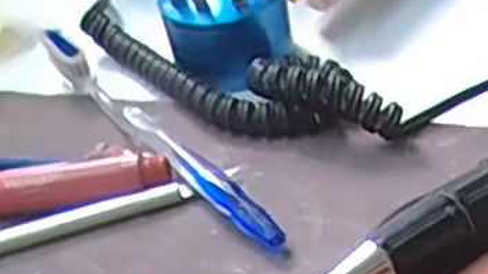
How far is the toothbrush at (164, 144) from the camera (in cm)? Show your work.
Opposite edges: (41, 42), (287, 251)
Physical span across the view ≈ 13.6 cm
Span in pixels = sqrt((287 - 41)^2 + (251 - 42)^2) = 323 px
Focal length ≈ 860 px
Distance from the camera = focal length * physical span / span in pixels = 860 * 13.6 / 323 = 36.2 cm
